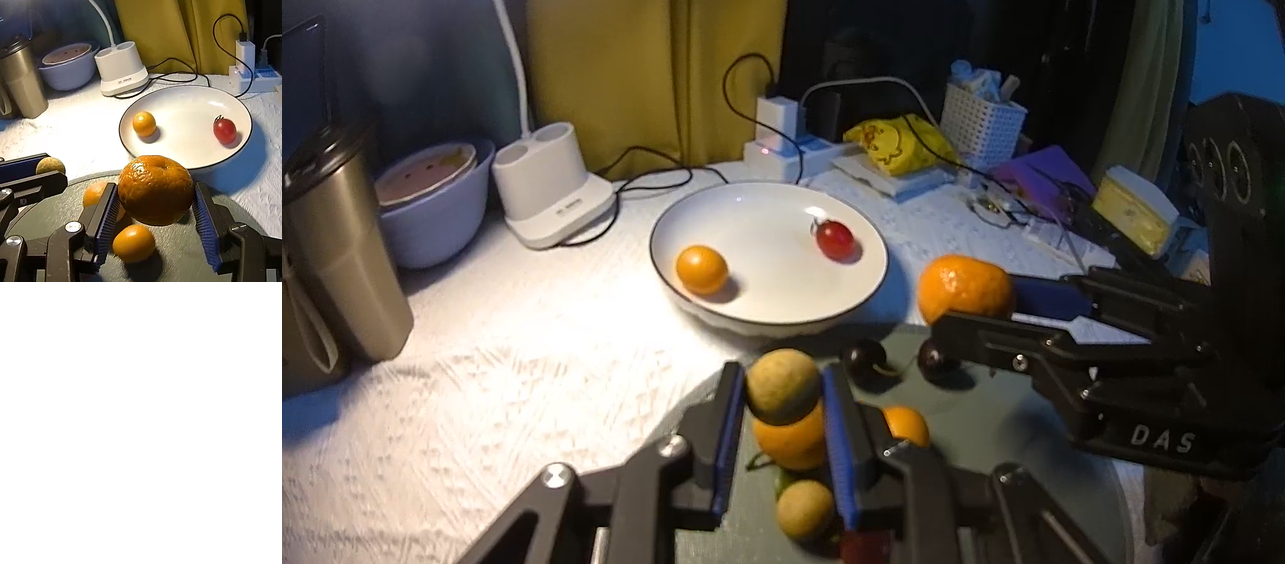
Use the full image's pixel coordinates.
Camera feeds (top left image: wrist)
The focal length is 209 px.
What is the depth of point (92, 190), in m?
0.19
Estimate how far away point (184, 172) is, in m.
0.11
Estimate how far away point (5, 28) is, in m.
0.39
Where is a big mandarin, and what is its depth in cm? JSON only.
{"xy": [157, 194], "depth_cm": 10.1}
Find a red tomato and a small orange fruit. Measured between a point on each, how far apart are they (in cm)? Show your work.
Red tomato: pixel (225, 130), depth ≈ 24.7 cm
Small orange fruit: pixel (144, 124), depth ≈ 27.8 cm
Difference across the image ≈ 10.1 cm
Depth difference = 27.8 − 24.7 = 3.1 cm
Total distance = √(difference across the image² + depth difference²) = √(10.1² + 3.1²) = 10.6 cm
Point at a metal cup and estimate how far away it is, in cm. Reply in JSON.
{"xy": [21, 81], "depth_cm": 32.7}
